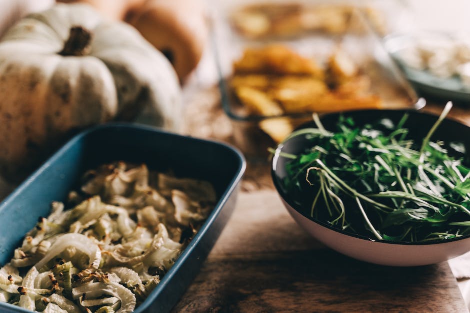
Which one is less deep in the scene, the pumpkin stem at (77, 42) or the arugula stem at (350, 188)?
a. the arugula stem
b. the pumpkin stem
a

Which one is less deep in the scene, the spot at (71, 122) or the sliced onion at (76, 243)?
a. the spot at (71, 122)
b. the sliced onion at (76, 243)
b

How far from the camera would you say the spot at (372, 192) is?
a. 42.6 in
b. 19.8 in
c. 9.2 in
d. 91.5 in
b

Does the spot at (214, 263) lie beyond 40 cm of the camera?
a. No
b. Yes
b

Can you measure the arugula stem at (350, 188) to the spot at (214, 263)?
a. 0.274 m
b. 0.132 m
b

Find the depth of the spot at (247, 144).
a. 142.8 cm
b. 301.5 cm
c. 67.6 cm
c

